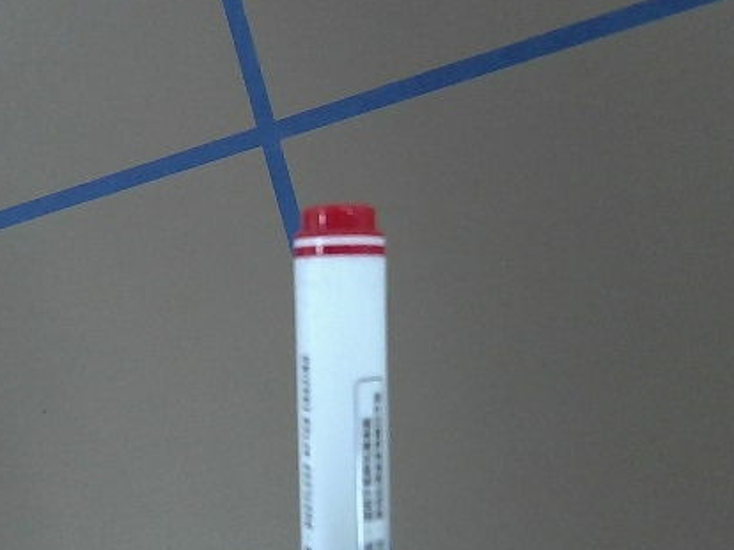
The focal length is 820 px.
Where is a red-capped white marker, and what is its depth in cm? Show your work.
Pixel: (341, 476)
Edges: (301, 472), (389, 471)
Span in the image = sqrt((389 - 301)^2 + (472 - 471)^2) = 88 px
Actual span: about 1.4 cm
Distance = focal length * actual span / span in the image = 820 * 1.4 / 88 = 13.0 cm
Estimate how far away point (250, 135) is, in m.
0.428
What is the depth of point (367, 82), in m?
0.412
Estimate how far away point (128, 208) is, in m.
0.448
